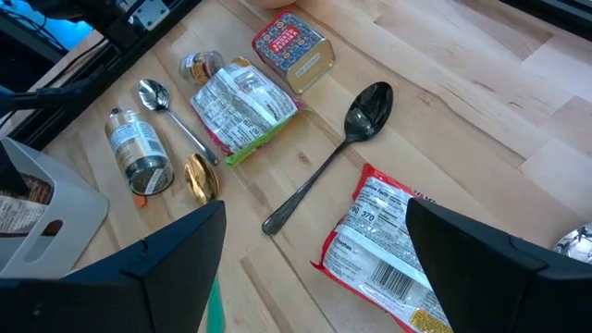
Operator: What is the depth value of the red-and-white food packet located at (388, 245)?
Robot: 253 mm
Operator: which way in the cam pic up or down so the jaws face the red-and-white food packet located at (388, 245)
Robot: down
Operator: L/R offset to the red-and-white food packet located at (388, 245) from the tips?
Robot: right: 69 mm
